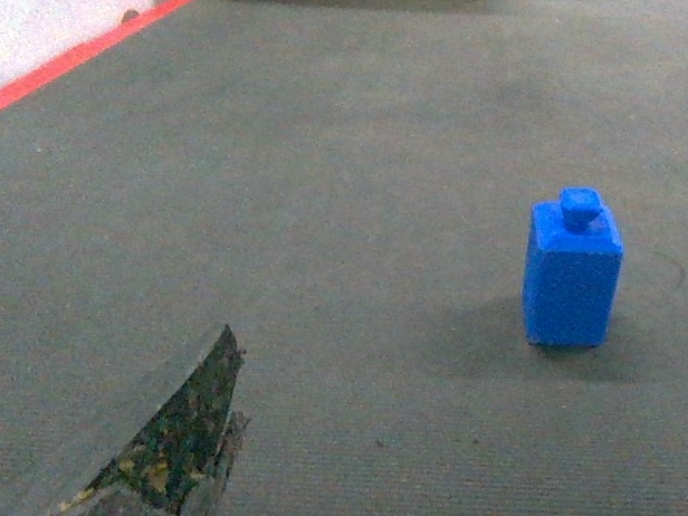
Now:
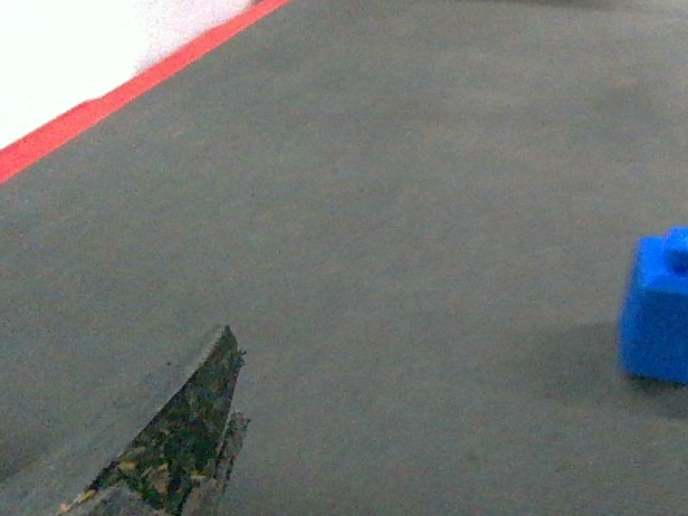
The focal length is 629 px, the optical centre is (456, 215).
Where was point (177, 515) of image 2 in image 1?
on the gripper
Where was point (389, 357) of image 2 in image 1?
[287, 353]
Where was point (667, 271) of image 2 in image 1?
[562, 231]
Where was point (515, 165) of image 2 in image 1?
[409, 158]
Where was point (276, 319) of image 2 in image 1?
[159, 328]
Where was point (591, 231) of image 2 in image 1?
[489, 214]
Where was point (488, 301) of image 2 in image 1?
[390, 288]
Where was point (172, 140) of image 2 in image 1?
[34, 157]
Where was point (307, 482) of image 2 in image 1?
hidden
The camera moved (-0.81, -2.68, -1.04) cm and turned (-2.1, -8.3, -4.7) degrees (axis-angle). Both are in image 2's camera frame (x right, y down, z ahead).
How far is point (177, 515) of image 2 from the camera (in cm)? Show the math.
Match in image 1: it moves with the camera, so can't triangulate
Depth ≈ 7.9 cm
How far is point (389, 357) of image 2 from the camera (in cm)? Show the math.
Match in image 1: (287, 353)
Lens distortion: small
Corrected for the turn = (287, 353) rotated by (2.1, 8.3, 4.7) degrees = (373, 315)
Parallax in y = 315 - 357 = -42 px
Pixels from centre = 315 - 215 = 100 px
Depth = (focal length * move down - pixels from centre * move ahead) / parallax = (629 * (-2.68) - 100 * (-1.04)) / (-42) = (-1685.72 - (-104)) / (-42) = -1581.72 / (-42) = 37.7 cm
